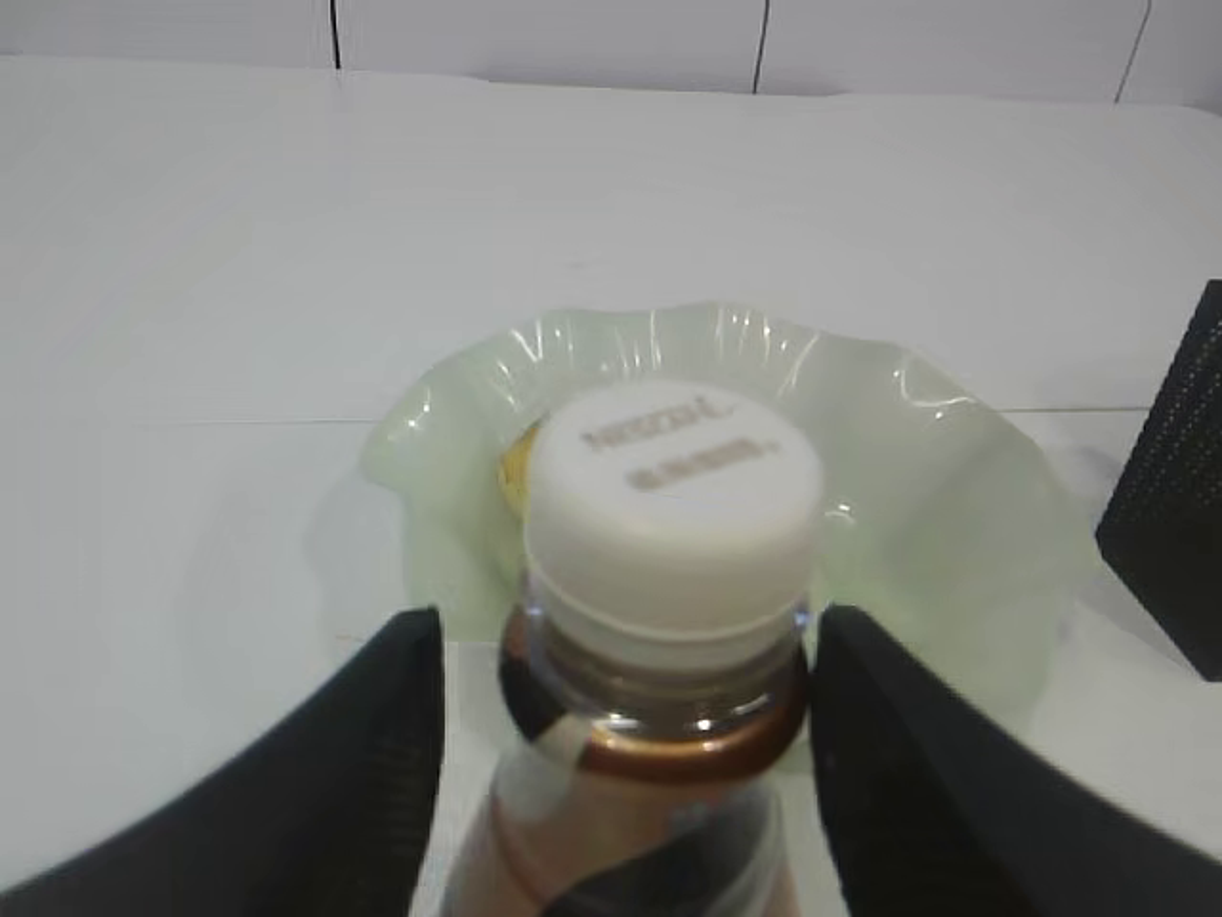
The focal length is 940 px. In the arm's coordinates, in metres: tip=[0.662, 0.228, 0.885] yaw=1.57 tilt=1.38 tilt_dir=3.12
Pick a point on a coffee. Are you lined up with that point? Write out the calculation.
Coffee: pixel (671, 516)
Spot straight below the gripper: (630, 675)
Gap right in the picture ≈ -0.001 m
Gap up in the picture ≈ -0.013 m, after correcting for the viewing angle (in raw pixels, the point is above the landing spot)
Picture right, in the arm's axes = (cos(yaw), sin(yaw)) = (cos(1.57), sin(1.57)) = (0.001, 1.000)
Picture up, in the arm's axes = (-sin(yaw), cos(yaw)) = (-1.000, 0.001)
Move = gap right × picture right + gap up × picture up = -0.001 × (0.001, 1.000) + (-0.013) × (-1.000, 0.001) = (0.013, -0.001) m
New position = tip + move = (0.662, 0.228) + (0.013, -0.001) = (0.675, 0.227) m
Length of the move = √(0.013² + (-0.001)²) = 0.013 m
Lined up (within 0.02 m)? 0.013 < 0.02, so yes
